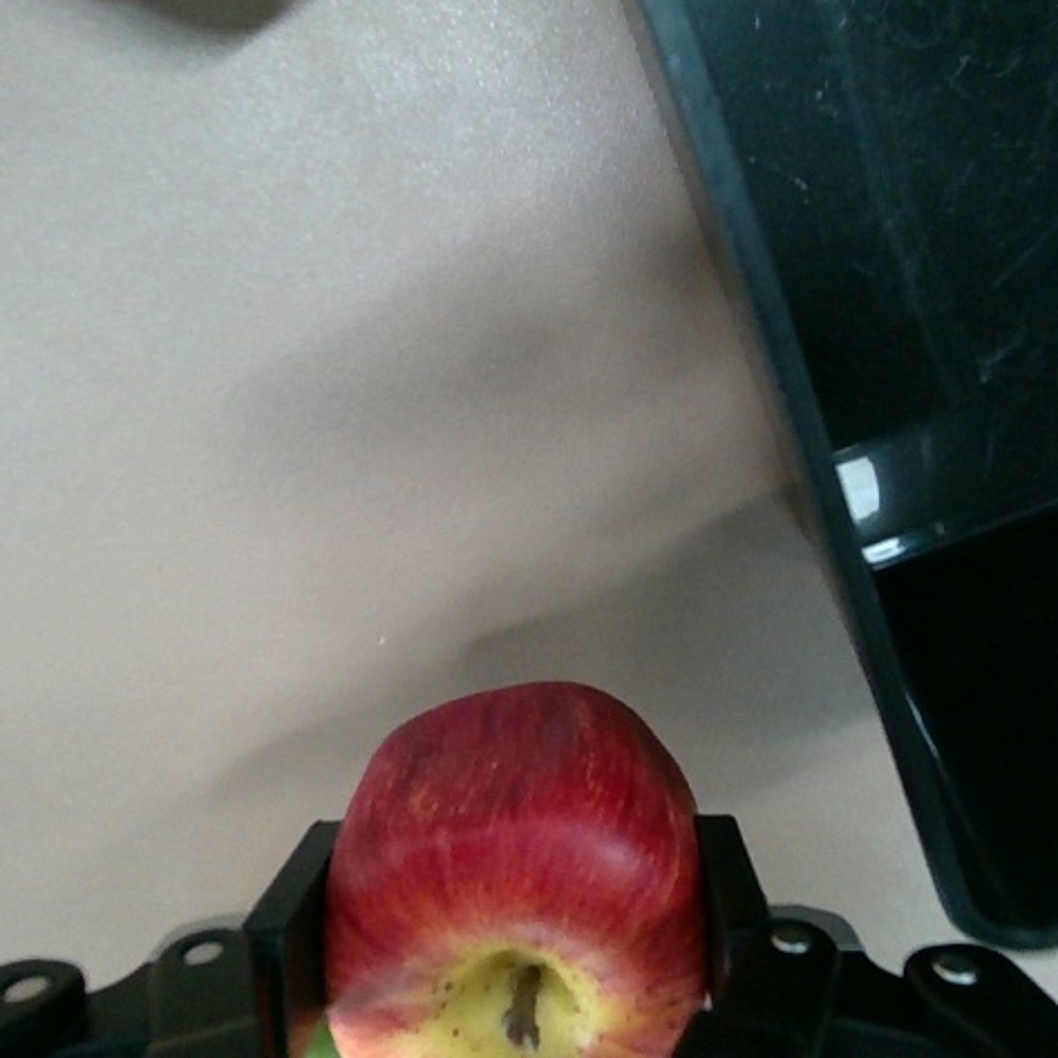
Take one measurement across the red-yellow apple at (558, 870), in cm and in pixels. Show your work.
Real size ≈ 5.7 cm
Endpoints: (329, 870), (698, 870)
Size in pixels = 698 − 329 = 369 px
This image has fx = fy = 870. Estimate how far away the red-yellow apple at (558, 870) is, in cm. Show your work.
Distance = focal length × real size / size in pixels = 870 × 5.7 / 369 = 13.4 cm
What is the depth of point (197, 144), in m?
0.17
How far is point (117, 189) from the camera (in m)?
0.18
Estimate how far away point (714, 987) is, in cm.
12.7
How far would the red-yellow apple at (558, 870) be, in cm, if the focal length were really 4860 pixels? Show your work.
Distance = focal length × real size / size in pixels = 4860 × 5.7 / 369 = 75.1 cm
